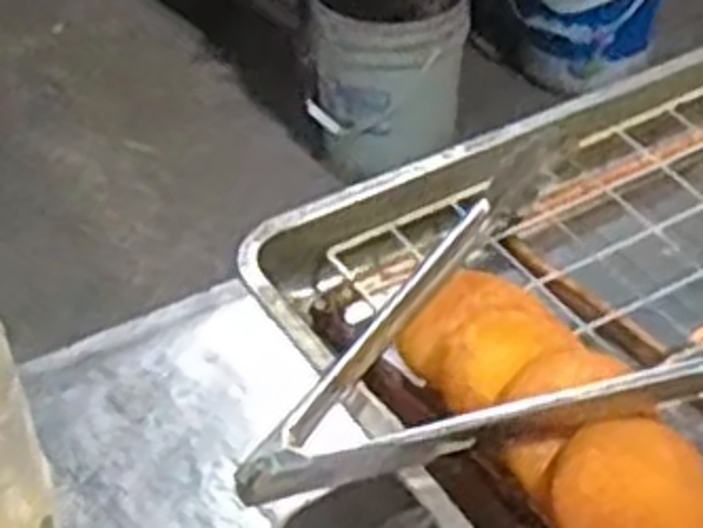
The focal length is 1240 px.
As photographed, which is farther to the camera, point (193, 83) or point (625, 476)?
point (193, 83)

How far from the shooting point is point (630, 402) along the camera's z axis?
0.59m

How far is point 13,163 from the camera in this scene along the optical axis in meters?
2.33

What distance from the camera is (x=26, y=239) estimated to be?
224.2 centimetres

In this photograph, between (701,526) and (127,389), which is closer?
(701,526)

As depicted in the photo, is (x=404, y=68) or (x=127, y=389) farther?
(x=404, y=68)

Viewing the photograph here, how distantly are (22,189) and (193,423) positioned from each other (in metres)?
1.61

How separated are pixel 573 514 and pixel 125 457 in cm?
31.0

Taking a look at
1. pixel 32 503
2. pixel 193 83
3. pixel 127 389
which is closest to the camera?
pixel 32 503

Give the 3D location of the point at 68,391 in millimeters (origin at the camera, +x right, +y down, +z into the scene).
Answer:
(-184, 83, 799)

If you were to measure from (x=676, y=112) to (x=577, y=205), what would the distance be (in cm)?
10.7

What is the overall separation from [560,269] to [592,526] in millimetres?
213

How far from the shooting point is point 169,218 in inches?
89.57

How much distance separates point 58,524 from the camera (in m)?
0.72

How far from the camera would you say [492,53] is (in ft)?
7.63

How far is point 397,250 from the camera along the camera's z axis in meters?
0.75

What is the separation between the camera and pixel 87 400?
0.80 meters

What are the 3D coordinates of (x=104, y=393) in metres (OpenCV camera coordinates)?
(-0.160, 0.084, 0.797)

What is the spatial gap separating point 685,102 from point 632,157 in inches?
2.63

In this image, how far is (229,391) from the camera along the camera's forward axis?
79.9 centimetres

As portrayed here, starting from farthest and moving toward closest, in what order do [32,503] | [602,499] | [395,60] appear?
[395,60]
[32,503]
[602,499]

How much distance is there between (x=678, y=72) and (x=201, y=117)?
1.67 meters

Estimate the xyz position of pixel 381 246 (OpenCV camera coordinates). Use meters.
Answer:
(0.018, -0.011, 0.753)
